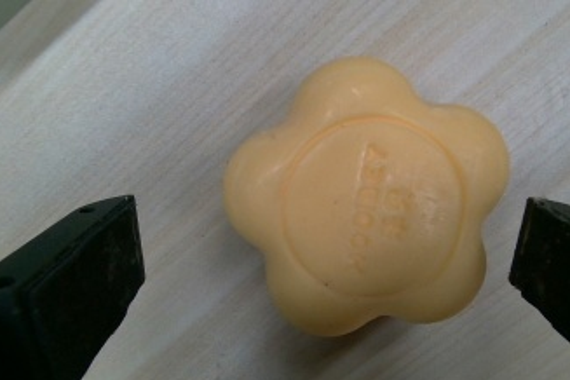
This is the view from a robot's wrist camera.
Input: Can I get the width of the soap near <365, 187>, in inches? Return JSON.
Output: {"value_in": 2.4}
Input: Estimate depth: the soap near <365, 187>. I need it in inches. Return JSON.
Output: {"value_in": 3.1}
